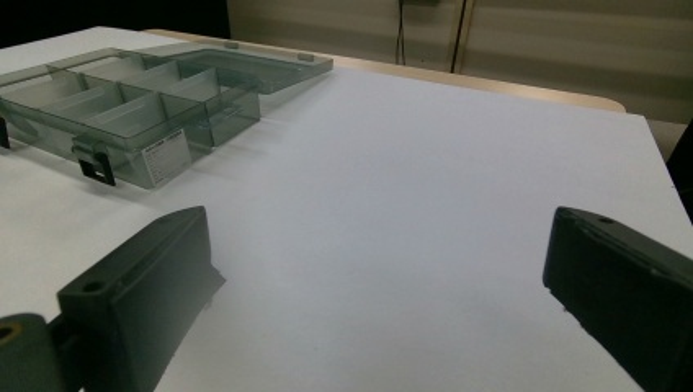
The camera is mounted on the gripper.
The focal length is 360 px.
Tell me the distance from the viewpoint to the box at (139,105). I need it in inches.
About 10 in.
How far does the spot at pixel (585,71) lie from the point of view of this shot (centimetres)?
About 131 cm.
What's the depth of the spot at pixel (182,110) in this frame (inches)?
About 11 in.
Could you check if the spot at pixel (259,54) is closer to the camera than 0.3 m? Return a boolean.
False
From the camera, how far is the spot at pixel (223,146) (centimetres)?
About 29 cm.
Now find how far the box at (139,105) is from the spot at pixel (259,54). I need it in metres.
About 0.25 m.
